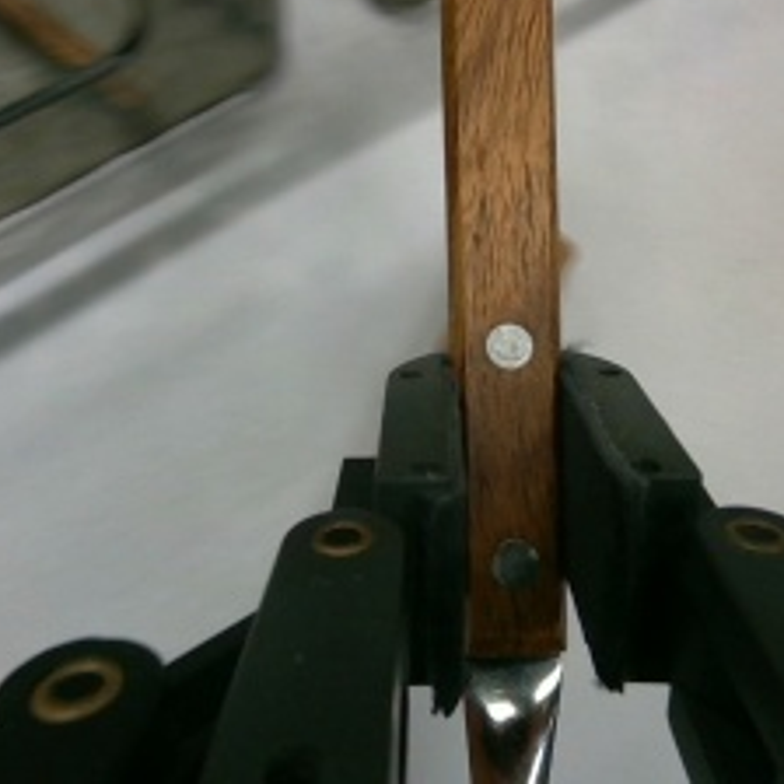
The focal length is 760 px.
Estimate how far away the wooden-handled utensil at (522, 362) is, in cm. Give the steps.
Real size ≈ 1.1 cm
Opposite edges: (457, 364), (558, 362)
Size in pixels = √((558 − 457)² + (364 − 362)²) = 101 px
Depth = focal length × real size / size in pixels = 760 × 1.1 / 101 = 8.3 cm
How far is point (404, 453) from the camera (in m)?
0.076
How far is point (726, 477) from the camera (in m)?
0.172
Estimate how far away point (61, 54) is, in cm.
16.1
